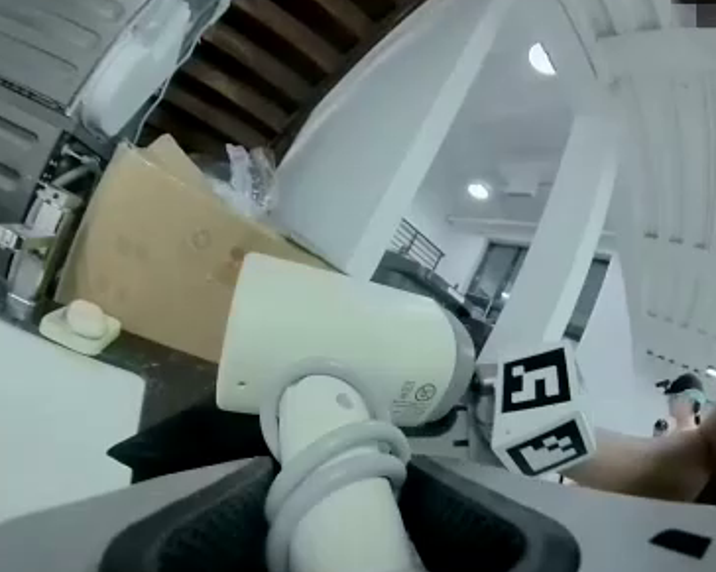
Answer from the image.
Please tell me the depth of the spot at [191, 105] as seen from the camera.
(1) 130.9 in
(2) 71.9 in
(2) 71.9 in
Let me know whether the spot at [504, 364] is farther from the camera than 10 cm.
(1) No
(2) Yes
(2) Yes
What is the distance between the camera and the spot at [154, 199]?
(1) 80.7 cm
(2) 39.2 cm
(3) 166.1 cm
(2) 39.2 cm
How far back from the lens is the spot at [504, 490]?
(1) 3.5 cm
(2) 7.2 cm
(2) 7.2 cm
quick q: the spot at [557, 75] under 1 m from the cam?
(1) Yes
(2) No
(2) No
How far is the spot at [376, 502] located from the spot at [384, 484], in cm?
0.8 cm.
